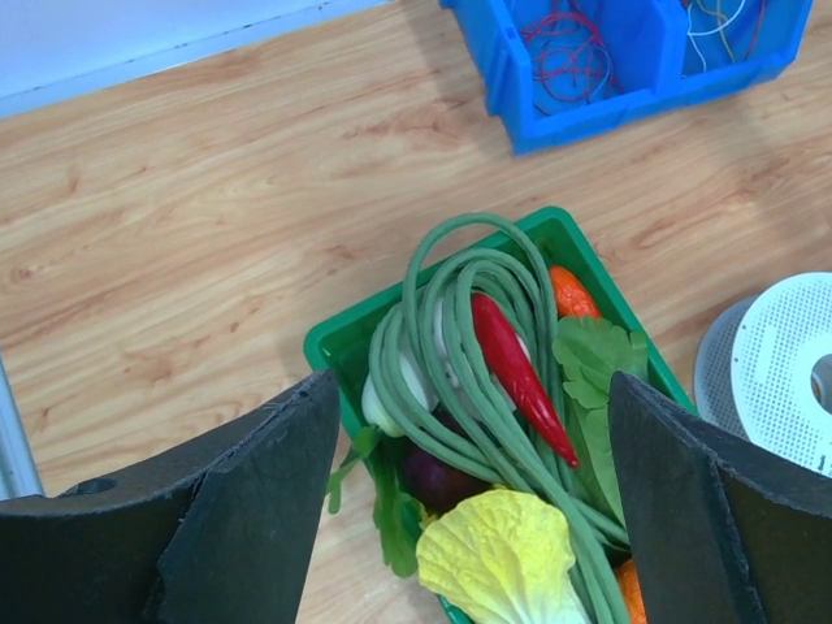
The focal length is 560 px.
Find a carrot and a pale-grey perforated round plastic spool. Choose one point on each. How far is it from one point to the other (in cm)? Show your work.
Carrot: at (572, 298), depth ≈ 47.3 cm
Pale-grey perforated round plastic spool: at (814, 338), depth ≈ 47.7 cm
Difference in the image plane ≈ 21.1 cm
Depth difference = 47.7 - 47.3 = 0.4 cm
Distance = √(difference in the image plane² + depth difference²) = √(21.1² + 0.4²) = 21.1 cm
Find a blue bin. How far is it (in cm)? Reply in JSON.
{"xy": [668, 65], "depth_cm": 50.8}
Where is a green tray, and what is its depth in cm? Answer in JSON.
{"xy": [336, 345], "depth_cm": 45.2}
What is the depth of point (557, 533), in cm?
39.3
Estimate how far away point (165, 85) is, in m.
0.53
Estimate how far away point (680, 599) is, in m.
0.10
